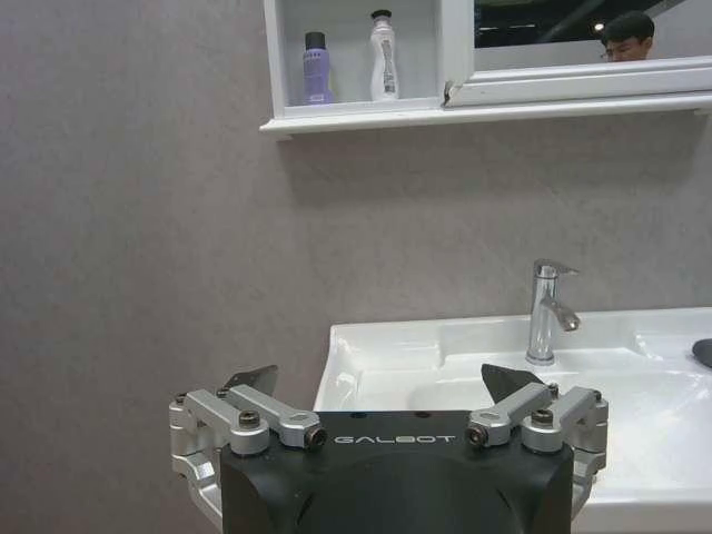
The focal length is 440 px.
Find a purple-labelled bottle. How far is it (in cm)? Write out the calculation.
Location: (317, 67)
Edge pixels: (316, 32), (318, 103)
Size in the image = sqrt((318 - 316)^2 + (103 - 32)^2) = 71 px
Physical size: about 11.6 cm
Depth = focal length * physical size / size in the image = 440 * 11.6 / 71 = 71.9 cm
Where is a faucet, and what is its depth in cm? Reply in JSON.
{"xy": [547, 308], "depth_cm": 76.1}
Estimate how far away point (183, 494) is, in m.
0.978
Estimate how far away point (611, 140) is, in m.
0.807
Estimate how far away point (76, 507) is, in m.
1.016
